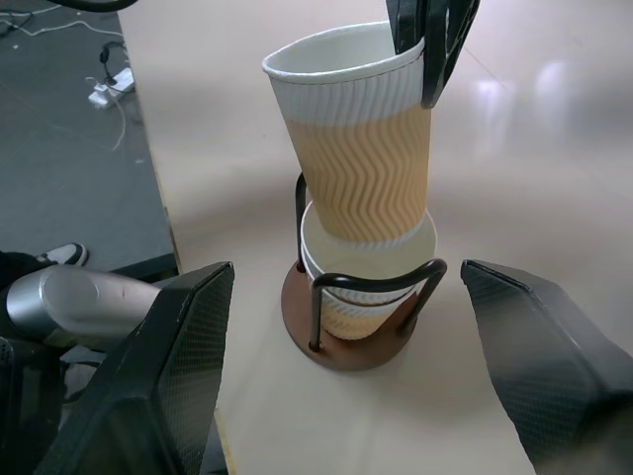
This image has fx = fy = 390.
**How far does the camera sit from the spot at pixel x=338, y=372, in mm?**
278

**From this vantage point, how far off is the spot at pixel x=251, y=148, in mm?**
391

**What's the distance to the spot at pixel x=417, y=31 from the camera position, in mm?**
137

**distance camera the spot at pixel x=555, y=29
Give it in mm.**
496

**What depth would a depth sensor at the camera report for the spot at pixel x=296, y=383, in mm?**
273

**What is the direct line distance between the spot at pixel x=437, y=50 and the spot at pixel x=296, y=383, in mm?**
223

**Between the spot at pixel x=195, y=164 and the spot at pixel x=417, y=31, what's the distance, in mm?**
285

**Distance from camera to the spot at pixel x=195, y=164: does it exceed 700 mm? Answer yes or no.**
no

